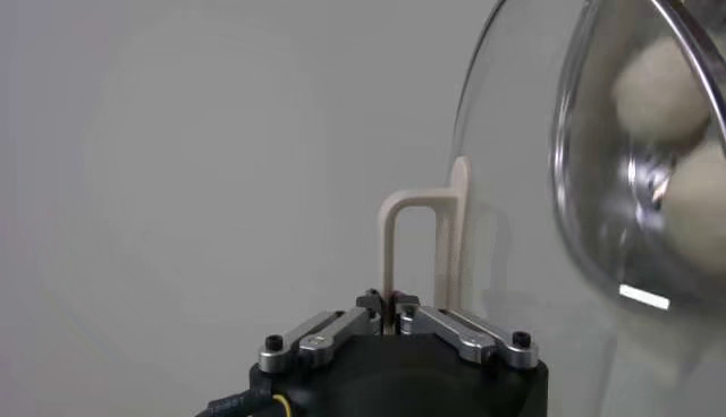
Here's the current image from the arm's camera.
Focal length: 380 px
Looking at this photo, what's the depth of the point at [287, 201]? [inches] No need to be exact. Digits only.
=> 22
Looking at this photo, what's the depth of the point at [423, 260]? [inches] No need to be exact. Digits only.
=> 22
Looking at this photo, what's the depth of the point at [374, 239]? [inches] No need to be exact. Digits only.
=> 22
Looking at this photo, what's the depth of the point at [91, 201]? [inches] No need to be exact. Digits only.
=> 23
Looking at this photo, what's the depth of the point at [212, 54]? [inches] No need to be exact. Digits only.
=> 21
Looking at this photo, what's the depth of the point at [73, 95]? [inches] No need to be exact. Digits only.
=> 22
